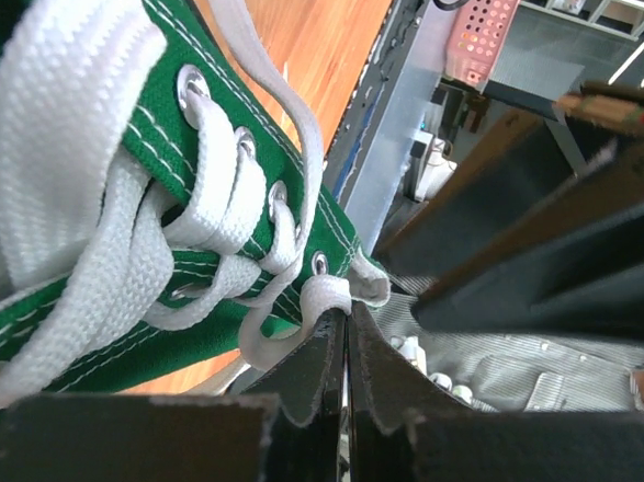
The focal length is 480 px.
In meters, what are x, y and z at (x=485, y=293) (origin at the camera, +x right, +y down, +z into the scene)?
(0.047, 0.015, 0.135)

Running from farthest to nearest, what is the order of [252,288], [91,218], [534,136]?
[534,136] → [252,288] → [91,218]

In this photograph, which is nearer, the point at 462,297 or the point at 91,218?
the point at 91,218

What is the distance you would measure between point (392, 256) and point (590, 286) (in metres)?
0.067

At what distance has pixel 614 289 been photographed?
0.139 meters

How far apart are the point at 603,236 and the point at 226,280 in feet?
0.342

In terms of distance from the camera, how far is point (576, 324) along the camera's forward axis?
0.143 m

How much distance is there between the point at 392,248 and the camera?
0.570ft

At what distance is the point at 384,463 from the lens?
0.045 m

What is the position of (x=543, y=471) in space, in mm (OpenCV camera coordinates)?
(15, 15, 30)

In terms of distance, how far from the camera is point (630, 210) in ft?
0.367

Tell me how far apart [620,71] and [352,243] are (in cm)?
478.8

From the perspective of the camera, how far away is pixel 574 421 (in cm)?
3.2

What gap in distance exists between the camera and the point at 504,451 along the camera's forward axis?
3.1 centimetres

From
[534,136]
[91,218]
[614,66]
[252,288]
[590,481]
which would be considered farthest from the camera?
[614,66]

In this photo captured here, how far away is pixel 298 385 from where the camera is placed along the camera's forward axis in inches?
3.27

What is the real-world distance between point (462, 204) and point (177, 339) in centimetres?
10.9

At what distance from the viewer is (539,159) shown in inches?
6.59

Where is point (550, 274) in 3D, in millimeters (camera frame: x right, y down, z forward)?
(67, 10, 134)

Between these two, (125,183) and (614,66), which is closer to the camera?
(125,183)

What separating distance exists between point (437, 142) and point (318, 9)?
936 mm

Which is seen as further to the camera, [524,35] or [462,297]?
[524,35]
